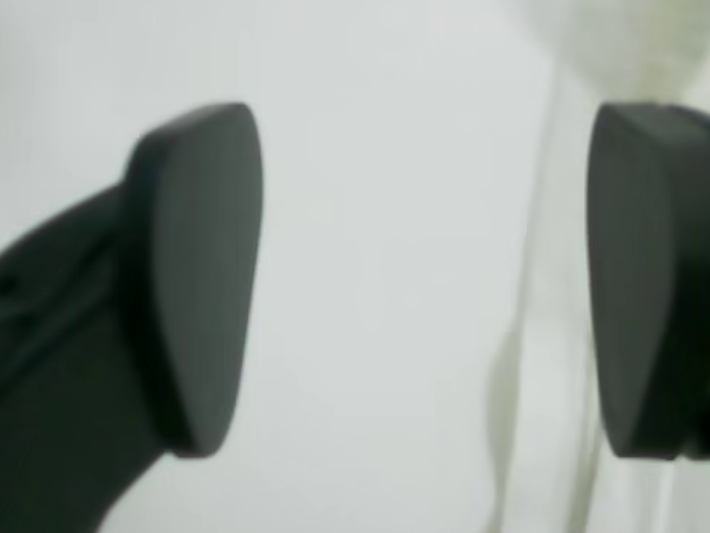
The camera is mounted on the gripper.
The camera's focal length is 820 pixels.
viewer distance to the surface at (x=450, y=46) (cm) = 21.5
camera-to-surface at (x=571, y=523) distance (cm) = 21.1
the surface at (x=52, y=498) depth (cm) = 8.2
distance between the surface at (x=571, y=523) and the surface at (x=450, y=46) (cm) = 12.8
